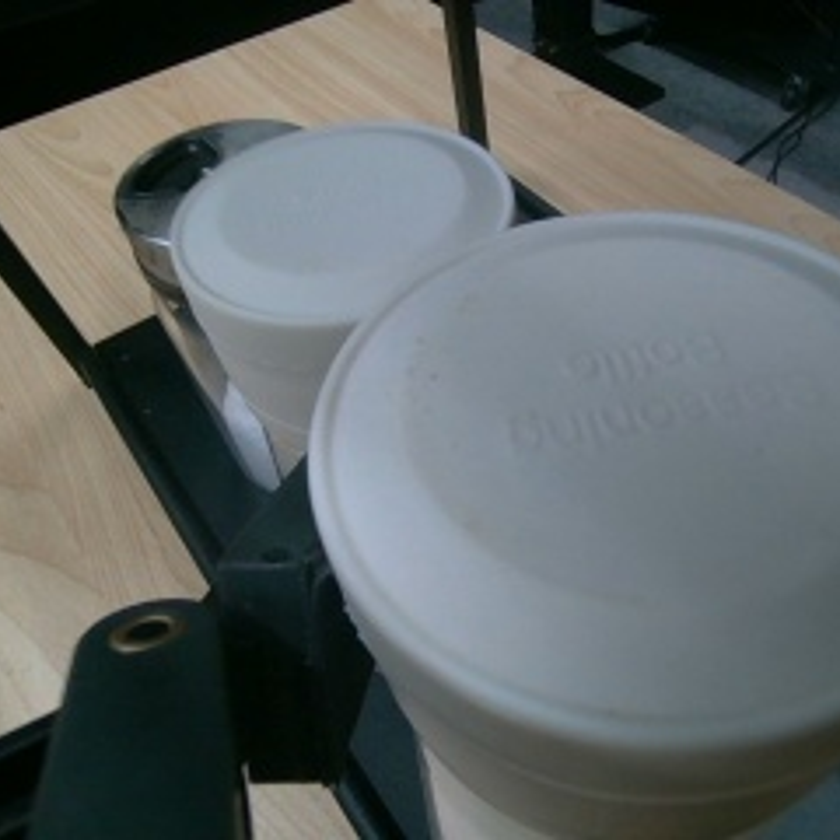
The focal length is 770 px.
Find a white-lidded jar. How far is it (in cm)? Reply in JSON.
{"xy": [341, 208], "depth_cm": 12.3}
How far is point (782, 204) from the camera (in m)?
0.366
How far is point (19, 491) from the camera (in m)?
0.273
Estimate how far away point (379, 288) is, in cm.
11.0
